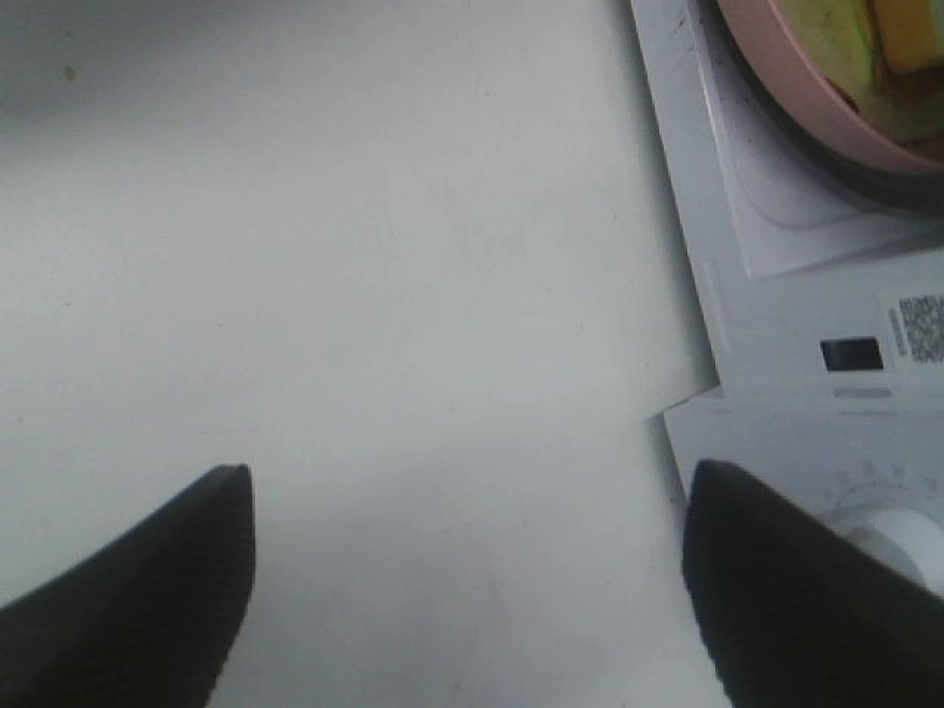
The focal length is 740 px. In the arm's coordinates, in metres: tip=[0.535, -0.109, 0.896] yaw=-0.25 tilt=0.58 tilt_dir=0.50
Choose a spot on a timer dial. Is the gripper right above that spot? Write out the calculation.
Timer dial: pixel (893, 545)
Spot straight below the gripper: (273, 422)
Offset right in the image ~ 0.149 m
Offset up in the image ~ -0.028 m
Image right, in the arm's axes = (cos(yaw), sin(yaw)) = (cos(-0.25), sin(-0.25)) = (0.969, -0.247)
Image up, in the arm's axes = (-sin(yaw), cos(yaw)) = (0.247, 0.969)
Move = offset right * image right + offset up * image up = 0.149 * (0.969, -0.247) + (-0.028) * (0.247, 0.969) = (0.137, -0.064) m
New position = tip + move = (0.535, -0.109) + (0.137, -0.064) = (0.672, -0.173) m
Length of the move = sqrt(0.137**2 + (-0.064)**2) = 0.151 m
Lined up (within 0.02 m)? 0.151 >= 0.02, so no
